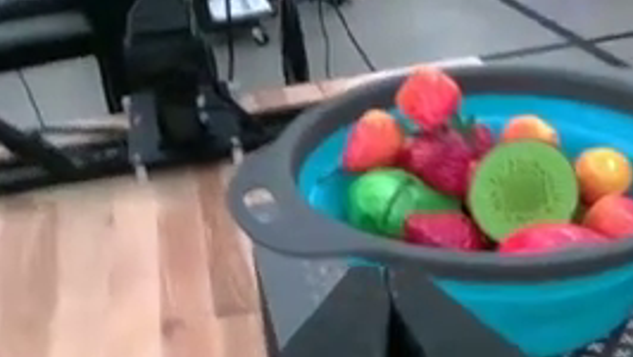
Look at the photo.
How far is pixel (317, 98) to pixel (389, 198)?
a) 104.1 cm b) 59.7 cm
b)
what's the gap in depth from pixel (291, 279) to pixel (422, 17)
a) 205.5 cm b) 114.8 cm c) 659.1 cm d) 368.1 cm
d)
Determine whether pixel (179, 60) or pixel (389, 198) is closer to the camera.
a) pixel (179, 60) b) pixel (389, 198)
b)
